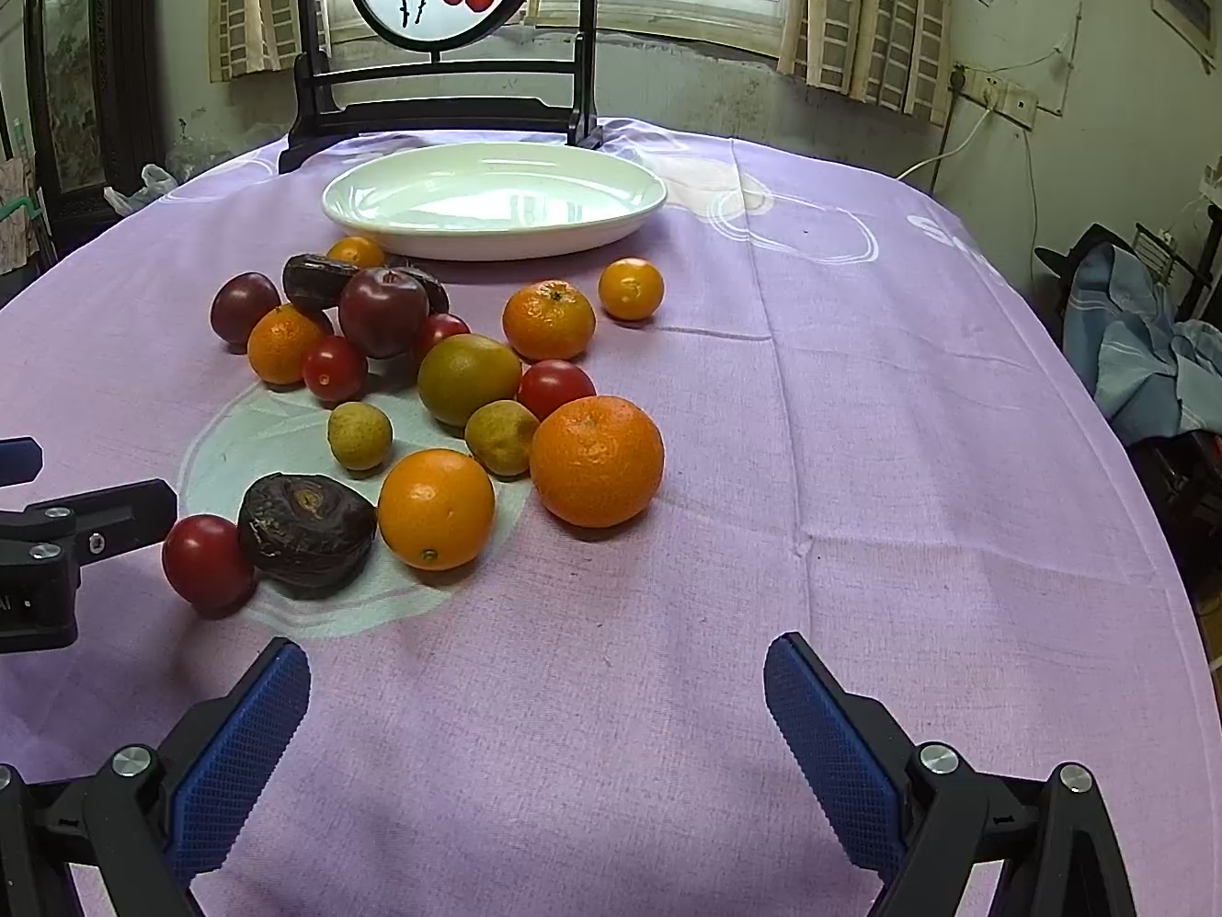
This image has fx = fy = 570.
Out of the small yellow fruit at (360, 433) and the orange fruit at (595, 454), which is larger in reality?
orange fruit
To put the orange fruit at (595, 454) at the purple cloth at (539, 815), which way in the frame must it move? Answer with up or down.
down
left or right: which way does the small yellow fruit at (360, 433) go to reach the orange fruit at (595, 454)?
right
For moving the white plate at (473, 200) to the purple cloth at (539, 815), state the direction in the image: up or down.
down
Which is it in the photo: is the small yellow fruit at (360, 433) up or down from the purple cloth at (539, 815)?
up
